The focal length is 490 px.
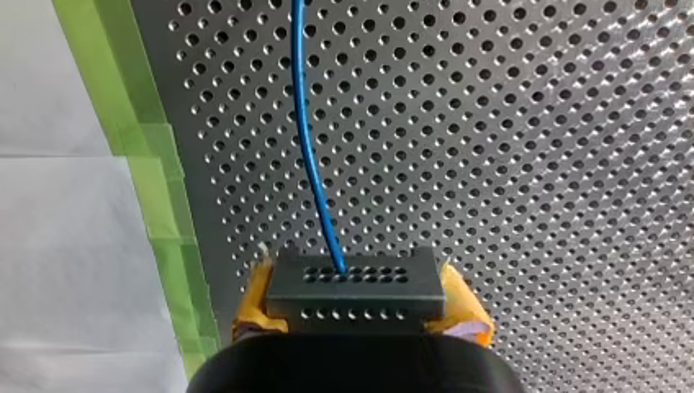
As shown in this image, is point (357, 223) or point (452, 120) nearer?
point (452, 120)

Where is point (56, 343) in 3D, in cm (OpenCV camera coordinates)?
(-31.0, 14.0, 52.4)

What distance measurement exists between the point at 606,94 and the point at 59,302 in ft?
1.70

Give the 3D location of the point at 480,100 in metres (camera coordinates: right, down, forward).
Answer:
(0.098, -0.082, 0.369)

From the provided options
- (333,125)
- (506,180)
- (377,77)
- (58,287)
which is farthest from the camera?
(58,287)

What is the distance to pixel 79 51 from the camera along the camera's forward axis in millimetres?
339

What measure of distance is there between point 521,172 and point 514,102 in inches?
2.43

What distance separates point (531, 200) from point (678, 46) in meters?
0.15

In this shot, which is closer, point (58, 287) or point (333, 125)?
point (333, 125)

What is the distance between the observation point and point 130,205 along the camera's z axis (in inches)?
16.22

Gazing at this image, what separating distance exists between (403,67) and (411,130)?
0.05 m

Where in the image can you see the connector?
(356,287)

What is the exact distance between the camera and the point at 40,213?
420 mm

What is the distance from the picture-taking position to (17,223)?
42.7cm

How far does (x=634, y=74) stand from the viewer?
1.170ft

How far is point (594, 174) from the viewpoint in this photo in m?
0.40

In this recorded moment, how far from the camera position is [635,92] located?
36.2cm

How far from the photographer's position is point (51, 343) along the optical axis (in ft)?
1.72
